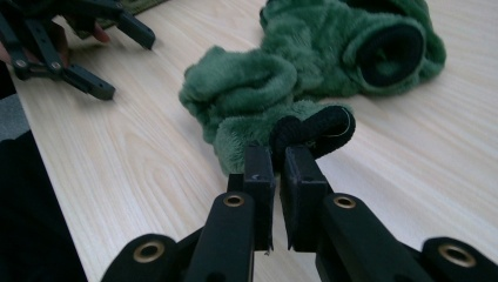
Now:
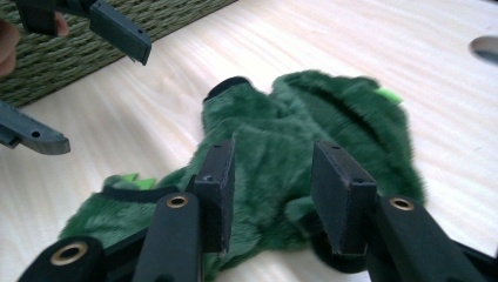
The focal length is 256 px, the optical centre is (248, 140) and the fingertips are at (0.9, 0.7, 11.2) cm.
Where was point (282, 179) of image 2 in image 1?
[343, 28]
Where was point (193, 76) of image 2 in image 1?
[240, 4]
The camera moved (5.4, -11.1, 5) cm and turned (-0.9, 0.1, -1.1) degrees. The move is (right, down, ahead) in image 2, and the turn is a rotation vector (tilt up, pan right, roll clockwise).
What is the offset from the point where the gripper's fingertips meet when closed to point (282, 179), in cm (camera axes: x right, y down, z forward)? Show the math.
Same point in image 1: (343, 28)
Lens distortion: small
With the camera's turn undone = (343, 28) rotated by (0.9, -0.1, 1.1) degrees = (345, 25)
Shift in y = 25 - 179 = -154 px
Pixels from centre = 25 - 140 = -115 px
Depth = (focal length × move down - pixels from centre × move ahead) / shift = (256 × (-11.1) - (-115) × 5) / (-154) = (-2841.6 - (-575)) / (-154) = -2266.6 / (-154) = 14.7 cm
Right of the camera = (x - centre x) × depth / focal length = (282 - 248) × 14.7 / 256 = 2.0 cm
Down from the camera = (y - centre y) × depth / focal length = (179 - 140) × 14.7 / 256 = 2.2 cm
Offset = (right, down, depth) - fingertips = (2.0, 2.2, 14.7) - (0.9, 0.7, 11.2) = (1.1, 1.5, 3.5) cm
Is that point where the fingertips would close? no
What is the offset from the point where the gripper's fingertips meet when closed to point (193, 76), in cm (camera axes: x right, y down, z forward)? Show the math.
Same point in image 1: (240, 4)
Lens distortion: small
With the camera's turn undone = (240, 4) rotated by (0.9, -0.1, 1.1) degrees = (242, -1)
Shift in y = -1 - 76 = -77 px
Pixels from centre = -1 - 140 = -141 px
Depth = (focal length × move down - pixels from centre × move ahead) / shift = (256 × (-11.1) - (-141) × 5) / (-77) = (-2841.6 - (-705)) / (-77) = -2136.6 / (-77) = 27.7 cm
Right of the camera = (x - centre x) × depth / focal length = (193 - 248) × 27.7 / 256 = -6.0 cm
Down from the camera = (y - centre y) × depth / focal length = (76 - 140) × 27.7 / 256 = -6.9 cm
Offset = (right, down, depth) - fingertips = (-6.0, -6.9, 27.7) - (0.9, 0.7, 11.2) = (-6.9, -7.6, 16.5) cm
Is that point where the fingertips would close? no
